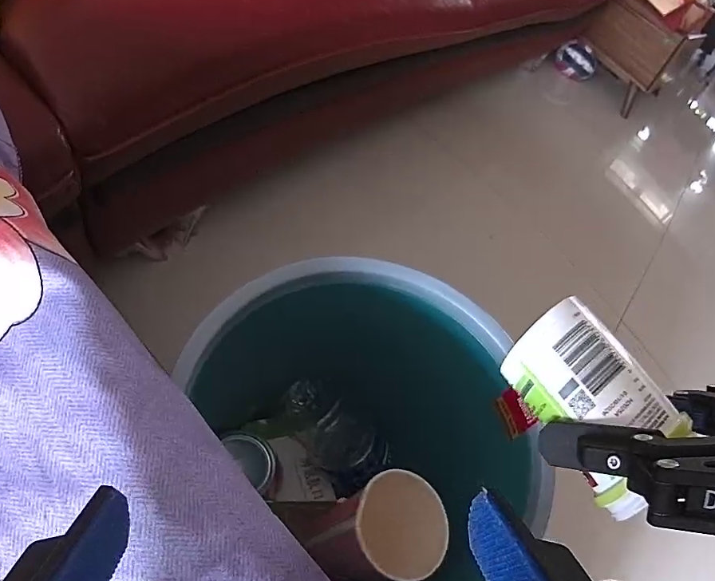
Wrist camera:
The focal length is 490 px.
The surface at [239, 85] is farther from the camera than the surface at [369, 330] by 17 centimetres.
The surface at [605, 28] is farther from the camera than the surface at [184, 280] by 67 centimetres.
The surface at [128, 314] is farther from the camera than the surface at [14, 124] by 36 centimetres.
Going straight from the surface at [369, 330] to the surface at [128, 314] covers 51 centimetres.
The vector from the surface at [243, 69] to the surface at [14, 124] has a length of 26 centimetres.
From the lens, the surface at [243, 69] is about 51 centimetres away.
